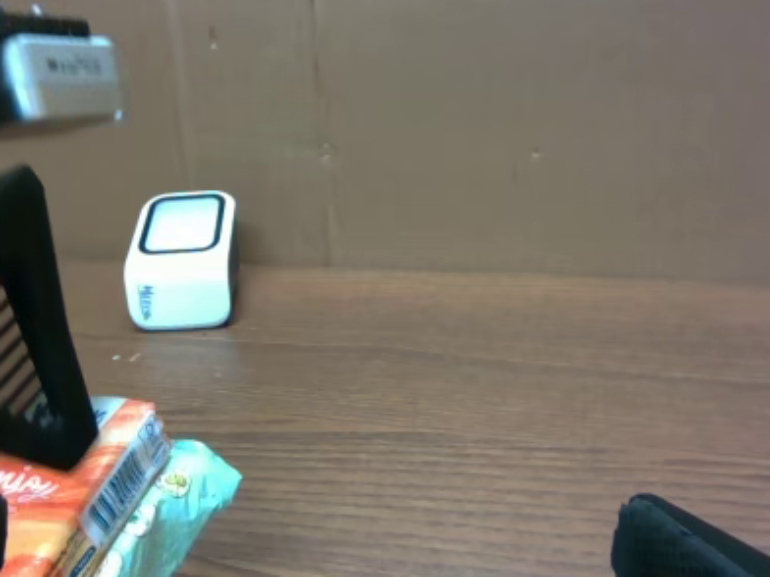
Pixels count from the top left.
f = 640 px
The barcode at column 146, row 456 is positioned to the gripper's left.
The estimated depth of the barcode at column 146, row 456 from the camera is 8.3 inches.
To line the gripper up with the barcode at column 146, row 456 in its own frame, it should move 2.2 inches left and 2.6 inches down.
